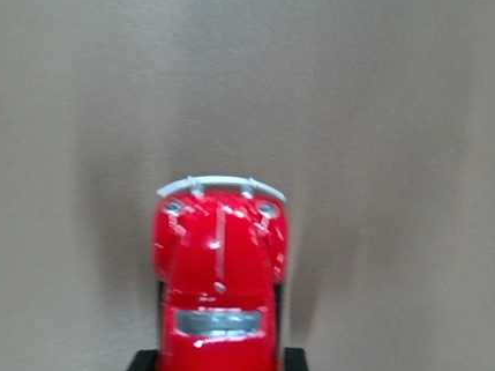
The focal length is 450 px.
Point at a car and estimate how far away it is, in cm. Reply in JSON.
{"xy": [219, 244], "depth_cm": 13.1}
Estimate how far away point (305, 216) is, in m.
0.164
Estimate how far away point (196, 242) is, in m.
0.131
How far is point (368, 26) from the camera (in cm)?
15.7
